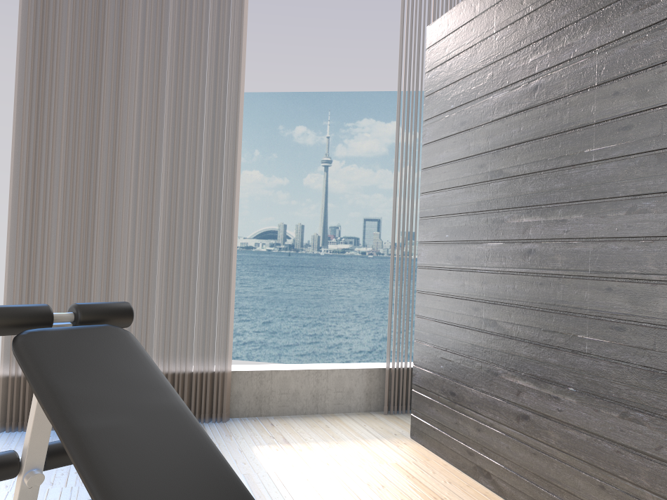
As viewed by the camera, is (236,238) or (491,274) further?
(236,238)

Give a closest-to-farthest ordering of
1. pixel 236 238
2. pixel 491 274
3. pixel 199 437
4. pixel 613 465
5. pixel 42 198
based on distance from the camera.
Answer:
1. pixel 199 437
2. pixel 613 465
3. pixel 491 274
4. pixel 42 198
5. pixel 236 238

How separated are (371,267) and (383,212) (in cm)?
298

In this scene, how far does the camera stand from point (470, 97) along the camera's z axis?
2.79 meters

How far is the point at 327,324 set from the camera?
33075mm

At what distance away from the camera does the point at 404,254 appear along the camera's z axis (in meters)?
32.4

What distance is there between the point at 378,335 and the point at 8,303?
30063 mm

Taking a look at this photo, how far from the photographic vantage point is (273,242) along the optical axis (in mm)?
33749

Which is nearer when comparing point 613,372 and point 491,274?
point 613,372

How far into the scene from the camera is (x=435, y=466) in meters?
2.78

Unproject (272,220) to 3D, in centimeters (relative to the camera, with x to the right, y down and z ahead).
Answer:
(-331, -160, 3380)

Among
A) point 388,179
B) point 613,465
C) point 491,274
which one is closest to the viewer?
point 613,465

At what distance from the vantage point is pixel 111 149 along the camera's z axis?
3197 millimetres

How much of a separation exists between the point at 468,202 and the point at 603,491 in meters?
1.30

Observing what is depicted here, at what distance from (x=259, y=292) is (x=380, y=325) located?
6789mm

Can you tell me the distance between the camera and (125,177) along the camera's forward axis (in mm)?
3201

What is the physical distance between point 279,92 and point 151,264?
31.9 metres

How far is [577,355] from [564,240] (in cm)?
40

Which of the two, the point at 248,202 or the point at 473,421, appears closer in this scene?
the point at 473,421

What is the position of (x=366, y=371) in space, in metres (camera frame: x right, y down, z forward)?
(0.20, 0.72, 3.72)

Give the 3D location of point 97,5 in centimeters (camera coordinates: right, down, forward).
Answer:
(-119, -124, 316)

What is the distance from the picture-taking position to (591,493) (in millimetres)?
1982

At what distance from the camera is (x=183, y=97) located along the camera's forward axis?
3.29 meters
